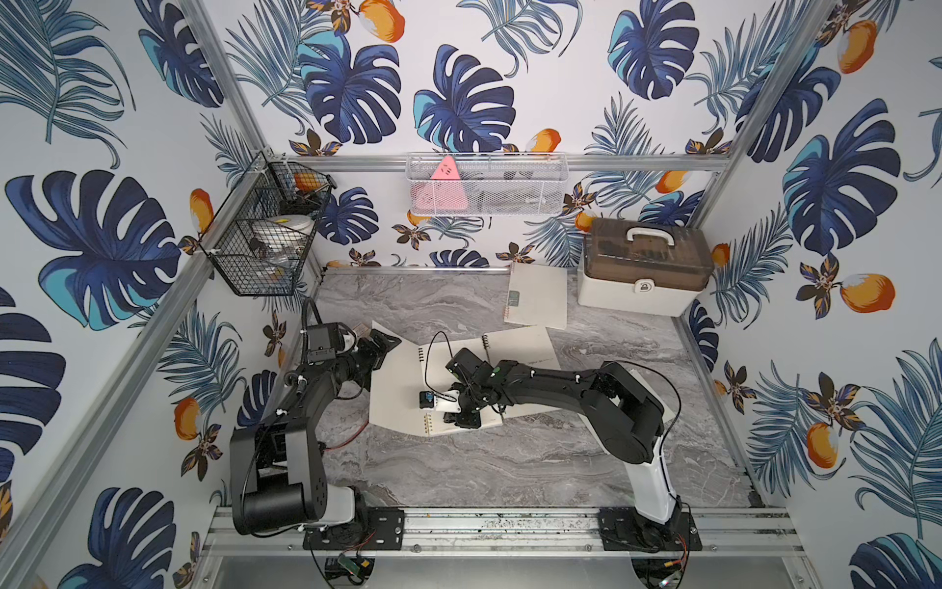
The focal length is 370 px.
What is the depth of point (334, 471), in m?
0.84
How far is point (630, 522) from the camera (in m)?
0.76
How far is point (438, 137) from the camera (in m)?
0.92
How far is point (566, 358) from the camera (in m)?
1.03
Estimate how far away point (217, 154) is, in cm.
79.2
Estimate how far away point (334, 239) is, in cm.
119.3
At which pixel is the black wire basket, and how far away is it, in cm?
(261, 240), 83.0 cm
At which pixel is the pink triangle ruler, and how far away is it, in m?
(445, 192), 0.887 m
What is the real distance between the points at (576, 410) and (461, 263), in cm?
79.7
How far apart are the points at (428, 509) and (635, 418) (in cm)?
49.9
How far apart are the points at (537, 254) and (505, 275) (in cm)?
12.9
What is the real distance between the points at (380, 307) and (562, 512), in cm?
74.6
